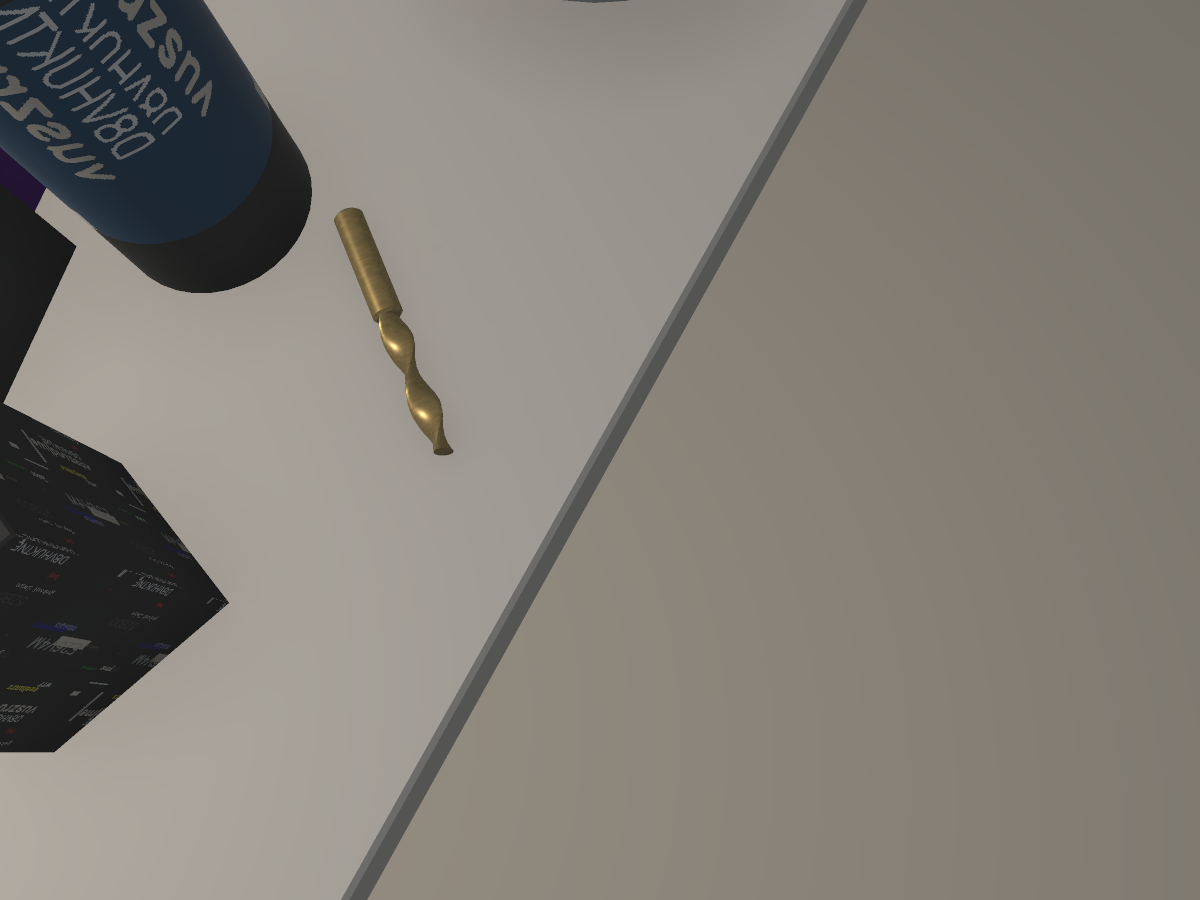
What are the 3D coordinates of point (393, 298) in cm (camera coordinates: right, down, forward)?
(-7.4, -5.4, 37.4)

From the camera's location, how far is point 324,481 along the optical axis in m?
0.367

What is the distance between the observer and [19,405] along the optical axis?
385 millimetres

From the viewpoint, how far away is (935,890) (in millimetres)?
922

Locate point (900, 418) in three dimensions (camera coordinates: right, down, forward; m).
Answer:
(0.299, -0.031, 1.042)

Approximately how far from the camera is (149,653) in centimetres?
34.2

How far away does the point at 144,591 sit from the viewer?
1.011 feet

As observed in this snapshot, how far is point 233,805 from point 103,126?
212mm

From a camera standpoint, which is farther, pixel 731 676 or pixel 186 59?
pixel 731 676

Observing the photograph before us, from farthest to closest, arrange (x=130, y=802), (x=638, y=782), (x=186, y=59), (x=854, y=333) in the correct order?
(x=854, y=333), (x=638, y=782), (x=130, y=802), (x=186, y=59)

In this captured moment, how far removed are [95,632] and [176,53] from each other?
0.168 meters

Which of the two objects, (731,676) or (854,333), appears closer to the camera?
(731,676)

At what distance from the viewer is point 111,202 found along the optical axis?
0.326 m

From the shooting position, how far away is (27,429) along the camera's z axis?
0.310 metres

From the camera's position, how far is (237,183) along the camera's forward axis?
0.347 metres

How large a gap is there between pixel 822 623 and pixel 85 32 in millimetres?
848

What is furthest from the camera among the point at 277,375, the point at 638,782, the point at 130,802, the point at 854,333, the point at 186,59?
the point at 854,333

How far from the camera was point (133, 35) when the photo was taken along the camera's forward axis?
0.279 metres

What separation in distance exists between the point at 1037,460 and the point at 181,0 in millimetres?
916

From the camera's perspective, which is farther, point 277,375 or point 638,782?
point 638,782

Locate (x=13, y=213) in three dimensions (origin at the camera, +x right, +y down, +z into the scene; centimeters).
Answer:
(-20.5, -8.3, 36.6)

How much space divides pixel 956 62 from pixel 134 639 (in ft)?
3.584

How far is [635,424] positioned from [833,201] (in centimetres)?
32.3
